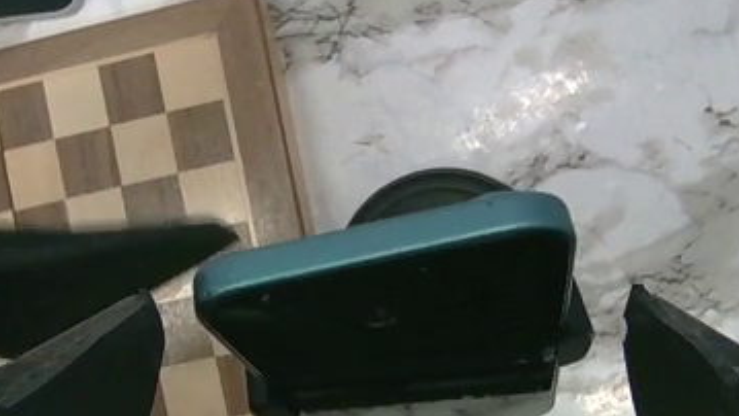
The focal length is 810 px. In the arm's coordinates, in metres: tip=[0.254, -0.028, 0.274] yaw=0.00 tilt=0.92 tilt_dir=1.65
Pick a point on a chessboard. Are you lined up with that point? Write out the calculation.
Chessboard: at (136, 120)
Where the gripper would land if lowered vertically: (391, 312)
Gap right in the image ~ -0.162 m
Gap up in the image ~ 0.075 m
Image right, in the arm's axes = (cos(yaw), sin(yaw)) = (cos(0.00), sin(0.00)) = (1.000, 0.000)
Image up, in the arm's axes = (-sin(yaw), cos(yaw)) = (0.000, 1.000)
Move = gap right * image right + gap up * image up = -0.162 * (1.000, 0.000) + 0.075 * (0.000, 1.000) = (-0.162, 0.075) m
New position = tip + move = (0.254, -0.028) + (-0.162, 0.075) = (0.092, 0.047) m
Length of the move = sqrt((-0.162)**2 + 0.075**2) = 0.179 m
Lined up (within 0.02 m)? 0.179 >= 0.02, so no
